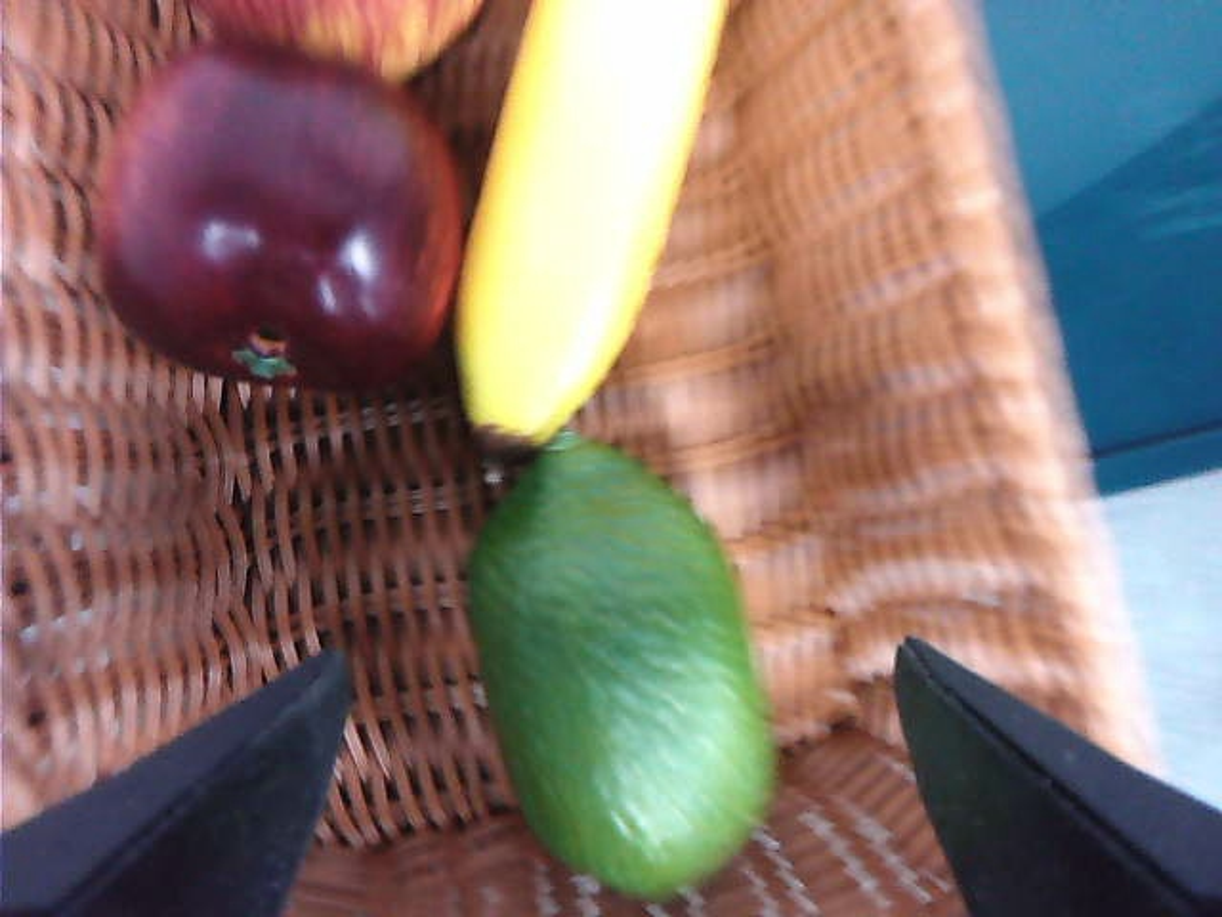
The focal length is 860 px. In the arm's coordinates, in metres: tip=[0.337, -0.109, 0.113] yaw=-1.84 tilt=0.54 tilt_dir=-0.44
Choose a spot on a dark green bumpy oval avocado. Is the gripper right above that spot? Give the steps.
Dark green bumpy oval avocado: at (623, 669)
Spot straight below the gripper: (616, 659)
Gap right in the picture ≈ 0.001 m
Gap up in the picture ≈ -0.002 m
Picture right, in the arm's axes = (cos(yaw), sin(yaw)) = (cos(-1.84), sin(-1.84)) = (-0.266, -0.964)
Picture up, in the arm's axes = (-sin(yaw), cos(yaw)) = (0.964, -0.266)
Move = gap right × picture right + gap up × picture up = 0.001 × (-0.266, -0.964) + (-0.002) × (0.964, -0.266) = (-0.002, 0.000) m
Goal = tip + move = (0.337, -0.109) + (-0.002, 0.000) = (0.335, -0.109) m
Length of the move = √((-0.002)² + 0.000²) = 0.002 m
Lined up (within 0.02 m)? 0.002 < 0.02, so yes
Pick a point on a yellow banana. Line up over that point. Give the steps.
Yellow banana: at (575, 211)
Spot straight below the gripper: (616, 659)
Gap right in the picture ≈ -0.007 m
Gap up in the picture ≈ 0.085 m
Picture right, in the arm's axes = (cos(yaw), sin(yaw)) = (cos(-1.84), sin(-1.84)) = (-0.266, -0.964)
Picture up, in the arm's axes = (-sin(yaw), cos(yaw)) = (0.964, -0.266)
Move = gap right × picture right + gap up × picture up = -0.007 × (-0.266, -0.964) + 0.085 × (0.964, -0.266) = (0.084, -0.016) m
Goal = tip + move = (0.337, -0.109) + (0.084, -0.016) = (0.421, -0.125) m
Length of the move = √(0.084² + (-0.016)²) = 0.086 m
Lined up already (within 0.02 m)? 0.086 ≥ 0.02, so no
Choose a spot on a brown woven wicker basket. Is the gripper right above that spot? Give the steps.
Brown woven wicker basket: at (860, 384)
Spot straight below the gripper: (616, 659)
Gap right in the picture ≈ 0.057 m
Gap up in the picture ≈ 0.057 m
Picture right, in the arm's axes = (cos(yaw), sin(yaw)) = (cos(-1.84), sin(-1.84)) = (-0.266, -0.964)
Picture up, in the arm's axes = (-sin(yaw), cos(yaw)) = (0.964, -0.266)
Move = gap right × picture right + gap up × picture up = 0.057 × (-0.266, -0.964) + 0.057 × (0.964, -0.266) = (0.040, -0.070) m
Goal = tip + move = (0.337, -0.109) + (0.040, -0.070) = (0.377, -0.179) m
Length of the move = √(0.040² + (-0.070)²) = 0.081 m
Lined up (within 0.02 m)? 0.081 ≥ 0.02, so no
